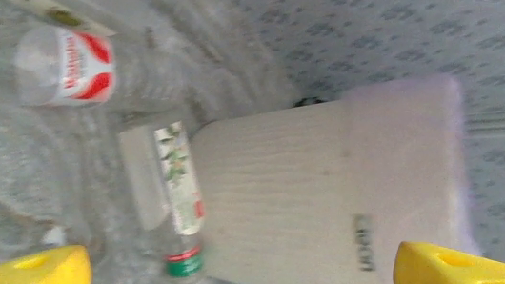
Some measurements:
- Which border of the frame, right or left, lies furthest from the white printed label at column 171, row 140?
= right
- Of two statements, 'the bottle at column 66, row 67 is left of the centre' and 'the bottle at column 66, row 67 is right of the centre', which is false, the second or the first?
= the second
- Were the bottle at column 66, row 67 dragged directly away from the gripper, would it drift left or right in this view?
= left
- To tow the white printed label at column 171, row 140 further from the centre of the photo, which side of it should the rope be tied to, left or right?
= left
